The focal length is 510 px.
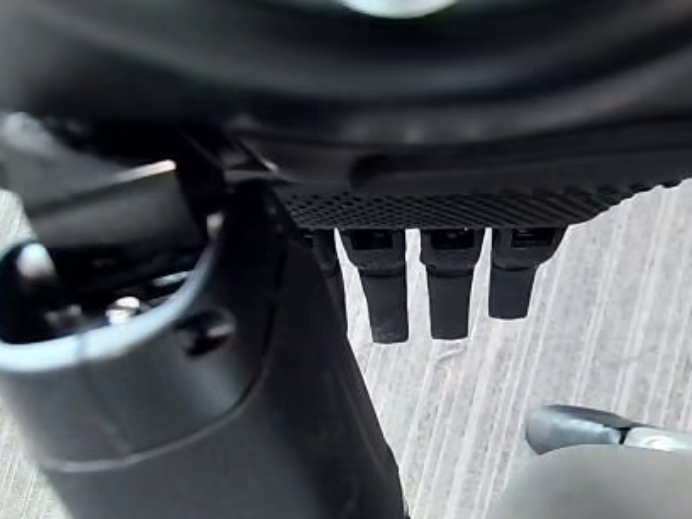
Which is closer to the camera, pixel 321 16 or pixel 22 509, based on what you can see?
pixel 321 16

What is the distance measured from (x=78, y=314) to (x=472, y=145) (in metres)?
0.049

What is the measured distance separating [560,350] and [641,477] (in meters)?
0.472

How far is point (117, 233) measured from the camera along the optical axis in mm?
59

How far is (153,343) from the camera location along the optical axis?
2.01 inches

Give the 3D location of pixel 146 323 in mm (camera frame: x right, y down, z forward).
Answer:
(-19, 6, 52)

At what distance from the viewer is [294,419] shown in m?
0.061

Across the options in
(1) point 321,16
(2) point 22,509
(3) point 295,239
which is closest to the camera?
(1) point 321,16

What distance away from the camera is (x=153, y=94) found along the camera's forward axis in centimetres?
5.6

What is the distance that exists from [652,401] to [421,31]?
1.928 ft

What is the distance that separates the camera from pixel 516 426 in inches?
21.67

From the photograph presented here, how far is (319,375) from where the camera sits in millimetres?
65

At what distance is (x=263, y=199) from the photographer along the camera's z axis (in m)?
0.069

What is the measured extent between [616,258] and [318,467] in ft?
1.901

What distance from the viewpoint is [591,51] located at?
0.175 feet

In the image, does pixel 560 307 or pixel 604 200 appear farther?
pixel 560 307

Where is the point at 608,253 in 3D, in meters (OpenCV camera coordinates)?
(0.301, -0.007, 0.555)

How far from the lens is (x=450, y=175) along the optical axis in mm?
70

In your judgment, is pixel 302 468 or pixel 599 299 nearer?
pixel 302 468

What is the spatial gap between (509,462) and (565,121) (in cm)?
56.7

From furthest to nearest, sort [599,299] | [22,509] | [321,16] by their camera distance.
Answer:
[22,509] > [599,299] > [321,16]

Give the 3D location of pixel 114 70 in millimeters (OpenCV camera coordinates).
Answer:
(-22, -18, 54)

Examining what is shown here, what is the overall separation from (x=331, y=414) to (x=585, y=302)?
560 mm
